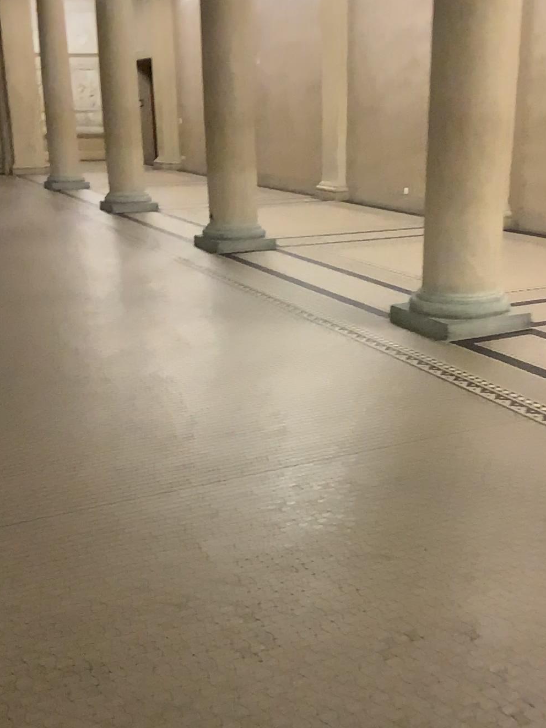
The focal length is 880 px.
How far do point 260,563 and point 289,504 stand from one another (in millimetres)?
460

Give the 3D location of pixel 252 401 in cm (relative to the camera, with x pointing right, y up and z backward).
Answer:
(-11, -20, -455)

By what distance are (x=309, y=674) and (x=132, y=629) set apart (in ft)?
1.88

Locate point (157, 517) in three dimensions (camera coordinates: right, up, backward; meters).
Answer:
(-0.44, -0.58, -3.33)

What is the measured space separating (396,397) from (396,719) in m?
2.54

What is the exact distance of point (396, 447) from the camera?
13.0 feet

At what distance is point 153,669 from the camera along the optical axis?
2.43 m

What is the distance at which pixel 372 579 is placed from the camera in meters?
2.87

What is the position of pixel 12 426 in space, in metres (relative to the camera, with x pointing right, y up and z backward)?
(-1.24, -0.30, -4.24)

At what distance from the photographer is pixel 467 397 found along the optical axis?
15.1ft

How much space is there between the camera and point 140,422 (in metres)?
4.28

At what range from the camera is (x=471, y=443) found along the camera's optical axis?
4011 mm

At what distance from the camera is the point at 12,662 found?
2.48 metres

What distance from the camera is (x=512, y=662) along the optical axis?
241cm

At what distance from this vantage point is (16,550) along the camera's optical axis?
3105 mm
